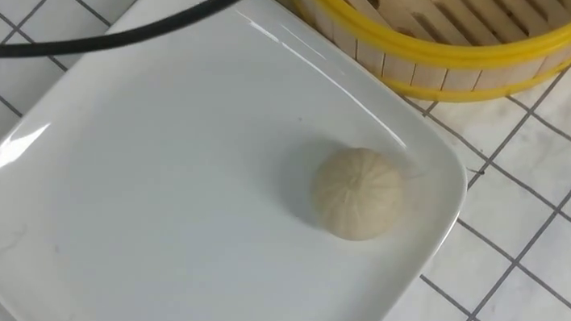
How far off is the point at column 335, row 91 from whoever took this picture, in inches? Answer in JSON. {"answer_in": 17.4}
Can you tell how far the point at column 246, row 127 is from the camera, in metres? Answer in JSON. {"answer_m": 0.444}
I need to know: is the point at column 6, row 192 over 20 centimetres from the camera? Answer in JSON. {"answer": true}
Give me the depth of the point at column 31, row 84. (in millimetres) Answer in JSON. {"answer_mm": 472}
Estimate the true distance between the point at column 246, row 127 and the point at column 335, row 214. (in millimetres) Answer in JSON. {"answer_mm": 86}
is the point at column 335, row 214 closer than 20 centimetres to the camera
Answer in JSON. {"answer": false}
